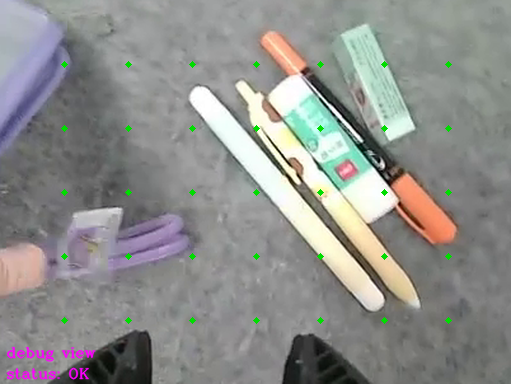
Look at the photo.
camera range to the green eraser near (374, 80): 28.8 cm
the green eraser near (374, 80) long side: 6.0 cm
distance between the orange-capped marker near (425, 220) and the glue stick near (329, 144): 6.1 cm
